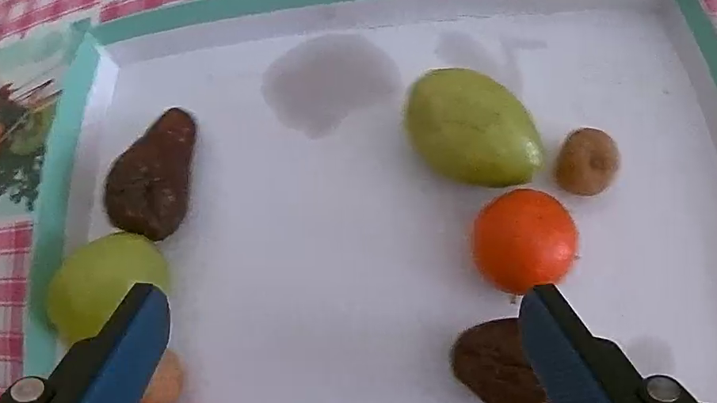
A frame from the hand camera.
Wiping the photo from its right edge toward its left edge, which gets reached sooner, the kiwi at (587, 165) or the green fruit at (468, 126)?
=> The kiwi
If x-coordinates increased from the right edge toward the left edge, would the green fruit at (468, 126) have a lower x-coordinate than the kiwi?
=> No
